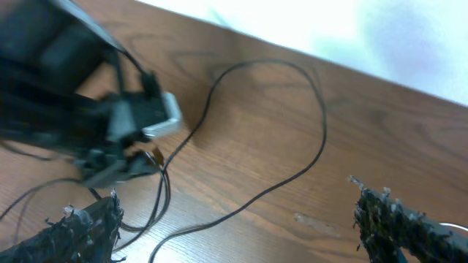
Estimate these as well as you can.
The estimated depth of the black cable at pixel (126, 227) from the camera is forty-three centimetres.
